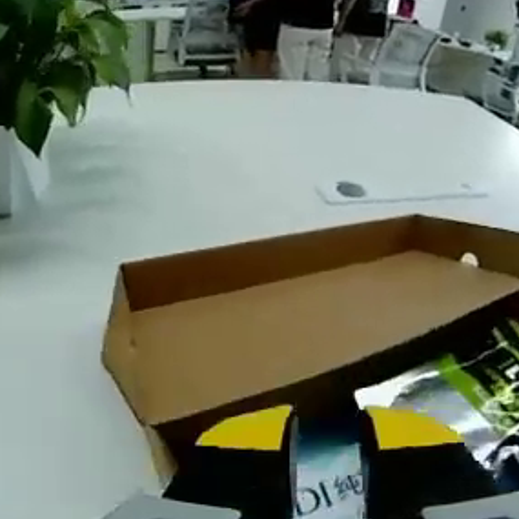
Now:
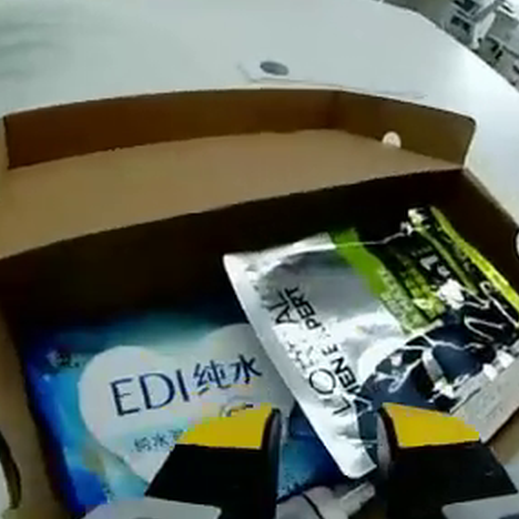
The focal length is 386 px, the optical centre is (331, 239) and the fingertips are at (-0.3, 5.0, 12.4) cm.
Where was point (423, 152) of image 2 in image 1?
[497, 270]
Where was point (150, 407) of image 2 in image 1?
[301, 514]
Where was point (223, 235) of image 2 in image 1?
[351, 374]
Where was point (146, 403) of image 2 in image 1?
[298, 511]
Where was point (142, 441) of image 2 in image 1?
out of view
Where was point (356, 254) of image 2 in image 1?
[455, 376]
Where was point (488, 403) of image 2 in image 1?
out of view
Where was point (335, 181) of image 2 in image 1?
[436, 322]
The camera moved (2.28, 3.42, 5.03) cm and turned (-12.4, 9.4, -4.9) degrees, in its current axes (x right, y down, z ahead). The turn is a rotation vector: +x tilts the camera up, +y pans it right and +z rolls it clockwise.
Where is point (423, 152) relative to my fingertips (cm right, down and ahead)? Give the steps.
In image 1: (497, 270)
Lens distortion: too large to triangulate
Depth by eye ~ 29.0 cm
Right of the camera ~ 7.2 cm
Down from the camera ~ -6.8 cm
Offset = (right, down, depth) - fingertips = (7.2, -6.8, 29.0) - (-0.3, 5.0, 12.4) = (7.5, -11.8, 16.6) cm
Would the fingertips close on that exact spot? no
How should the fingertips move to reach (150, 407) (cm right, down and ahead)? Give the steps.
In image 1: (301, 514)
Lens distortion: too large to triangulate
Depth by eye ~ 15.1 cm
Right of the camera ~ -8.3 cm
Down from the camera ~ 7.7 cm
Offset = (right, down, depth) - fingertips = (-8.3, 7.7, 15.1) - (-0.3, 5.0, 12.4) = (-8.0, 2.7, 2.7) cm
Would the fingertips close on that exact spot? no
